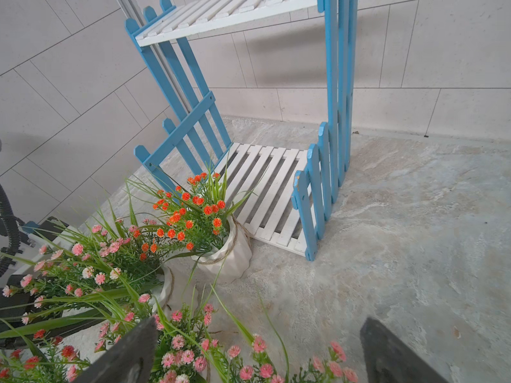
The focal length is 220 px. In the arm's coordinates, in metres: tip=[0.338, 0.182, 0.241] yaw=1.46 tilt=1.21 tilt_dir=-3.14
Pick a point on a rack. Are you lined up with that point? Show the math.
Rack: at (258, 166)
Going straight down, the gripper lands at: (314, 382)
Offset right in the picture ≈ -0.065 m
Offset up in the picture ≈ 0.367 m
Picture right, in the arm's axes = (cos(yaw), sin(yaw)) = (cos(1.46), sin(1.46)) = (0.111, 0.994)
Picture up, in the arm's axes = (-sin(yaw), cos(yaw)) = (-0.994, 0.111)
Move = offset right × picture right + offset up × picture up = -0.065 × (0.111, 0.994) + 0.367 × (-0.994, 0.111) = (-0.372, -0.024) m
Goal = tip + move = (0.338, 0.182) + (-0.372, -0.024) = (-0.034, 0.158) m
Length of the move = √((-0.372)² + (-0.024)²) = 0.373 m
Lined up (within 0.02 m)? 0.373 ≥ 0.02, so no
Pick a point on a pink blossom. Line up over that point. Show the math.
Pink blossom: at (247, 370)
Going straight down, the gripper lands at: (314, 382)
Offset right in the picture ≈ -0.035 m
Offset up in the picture ≈ -0.004 m
Picture right, in the arm's axes = (cos(yaw), sin(yaw)) = (cos(1.46), sin(1.46)) = (0.111, 0.994)
Picture up, in the arm's axes = (-sin(yaw), cos(yaw)) = (-0.994, 0.111)
Move = offset right × picture right + offset up × picture up = -0.035 × (0.111, 0.994) + (-0.004) × (-0.994, 0.111) = (0.000, -0.035) m
Goal = tip + move = (0.338, 0.182) + (0.000, -0.035) = (0.338, 0.147) m
Length of the move = √(0.000² + (-0.035)²) = 0.035 m
Lined up before the move (within 0.02 m)? 0.035 ≥ 0.02, so no
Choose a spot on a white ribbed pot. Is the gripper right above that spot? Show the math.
White ribbed pot: at (232, 257)
Going straight down, the gripper lands at: (314, 382)
Offset right in the picture ≈ -0.093 m
Offset up in the picture ≈ 0.136 m
Picture right, in the arm's axes = (cos(yaw), sin(yaw)) = (cos(1.46), sin(1.46)) = (0.111, 0.994)
Picture up, in the arm's axes = (-sin(yaw), cos(yaw)) = (-0.994, 0.111)
Move = offset right × picture right + offset up × picture up = -0.093 × (0.111, 0.994) + 0.136 × (-0.994, 0.111) = (-0.146, -0.077) m
Goal = tip + move = (0.338, 0.182) + (-0.146, -0.077) = (0.192, 0.105) m
Length of the move = √((-0.146)² + (-0.077)²) = 0.165 m
Lined up (within 0.02 m)? 0.165 ≥ 0.02, so no
